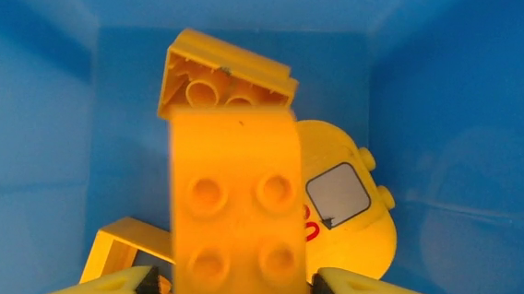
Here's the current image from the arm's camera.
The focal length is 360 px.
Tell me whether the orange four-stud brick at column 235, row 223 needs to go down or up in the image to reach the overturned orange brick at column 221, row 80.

up

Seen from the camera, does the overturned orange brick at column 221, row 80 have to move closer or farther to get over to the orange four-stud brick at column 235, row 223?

closer

